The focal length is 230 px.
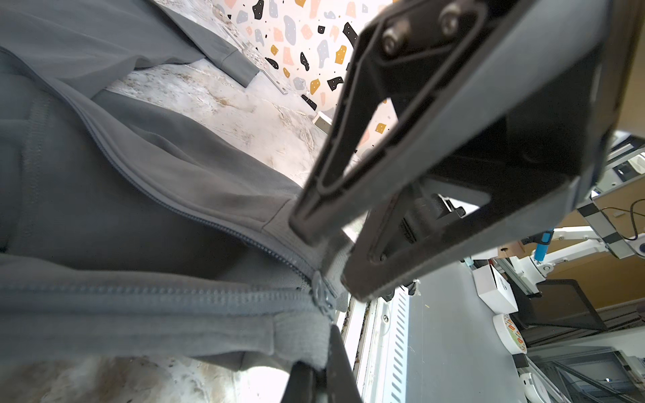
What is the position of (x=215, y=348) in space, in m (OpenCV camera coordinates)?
(-0.029, 0.036, 0.064)

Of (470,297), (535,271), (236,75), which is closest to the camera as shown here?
(236,75)

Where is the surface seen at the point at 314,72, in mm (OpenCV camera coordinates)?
(-9, -371, 634)

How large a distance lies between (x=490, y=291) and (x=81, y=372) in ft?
2.526

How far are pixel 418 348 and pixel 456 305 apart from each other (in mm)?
221

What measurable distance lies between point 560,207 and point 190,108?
0.391 m

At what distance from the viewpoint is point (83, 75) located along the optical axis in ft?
0.698

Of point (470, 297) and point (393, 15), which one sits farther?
point (470, 297)

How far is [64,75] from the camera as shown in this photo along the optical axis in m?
0.197

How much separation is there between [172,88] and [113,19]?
10.9 centimetres

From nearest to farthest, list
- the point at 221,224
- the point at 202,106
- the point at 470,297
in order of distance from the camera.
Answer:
the point at 221,224 → the point at 202,106 → the point at 470,297

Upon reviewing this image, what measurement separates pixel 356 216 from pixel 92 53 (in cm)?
34.5

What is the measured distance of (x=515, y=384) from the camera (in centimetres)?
49.9

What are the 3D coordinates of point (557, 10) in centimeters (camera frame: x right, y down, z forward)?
(4.6, -3.6, 4.3)

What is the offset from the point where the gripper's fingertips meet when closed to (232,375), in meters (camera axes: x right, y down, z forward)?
(-0.072, 0.079, 0.098)

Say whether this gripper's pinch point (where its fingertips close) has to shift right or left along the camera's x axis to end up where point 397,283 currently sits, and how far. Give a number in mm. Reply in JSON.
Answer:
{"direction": "right", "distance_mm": 29}

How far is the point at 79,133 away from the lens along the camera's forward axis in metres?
0.156

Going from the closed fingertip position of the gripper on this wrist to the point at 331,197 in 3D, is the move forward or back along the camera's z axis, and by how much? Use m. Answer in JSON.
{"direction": "back", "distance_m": 0.030}

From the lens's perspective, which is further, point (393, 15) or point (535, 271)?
point (535, 271)

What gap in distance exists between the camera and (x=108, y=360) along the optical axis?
149 mm

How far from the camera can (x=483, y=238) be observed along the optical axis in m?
0.075

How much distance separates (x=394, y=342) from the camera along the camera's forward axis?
330 millimetres

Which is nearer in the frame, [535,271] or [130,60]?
[130,60]

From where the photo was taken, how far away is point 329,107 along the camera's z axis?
0.665m

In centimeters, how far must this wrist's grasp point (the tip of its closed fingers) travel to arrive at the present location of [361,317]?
25.0

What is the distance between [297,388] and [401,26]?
10.8 cm

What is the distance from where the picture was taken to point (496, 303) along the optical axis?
0.606 m
